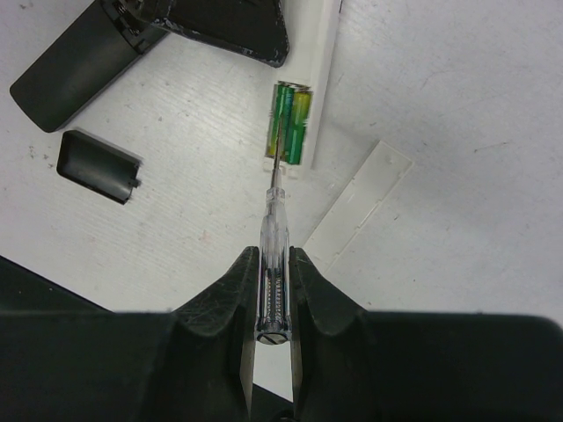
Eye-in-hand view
**Question:** How much distance lies between the spot at (82, 278) and the white cover at (361, 207), point to point?
(1) 121 mm
(2) 254 mm
**Answer:** 2

**Question:** depth from camera for the screwdriver at (273, 237)
(1) 141 mm
(2) 86 mm
(3) 231 mm
(4) 53 mm
**Answer:** 1

**Question:** Tell me the distance from the viewpoint to the white cover at (361, 207).
(1) 252 mm
(2) 125 mm
**Answer:** 1

**Question:** distance the black cover at (97, 167) and the screwdriver at (273, 237)
(1) 183 mm
(2) 29 mm
(3) 53 mm
(4) 99 mm
**Answer:** 1

**Question:** Between the black cover at (97, 167) and the black remote at (70, 70), which is nearer the lens?
(1) the black remote
(2) the black cover
**Answer:** 1

**Question:** distance camera the spot at (383, 181)
(1) 419 mm
(2) 242 mm
**Answer:** 2

**Question:** Order the spot at (82, 278) and the spot at (208, 147) by distance to the camera: which is closest?
(1) the spot at (82, 278)
(2) the spot at (208, 147)
**Answer:** 2

**Question:** What is the depth value of the spot at (53, 16)?
(1) 41 mm
(2) 72 mm
(3) 221 mm
(4) 126 mm
**Answer:** 3

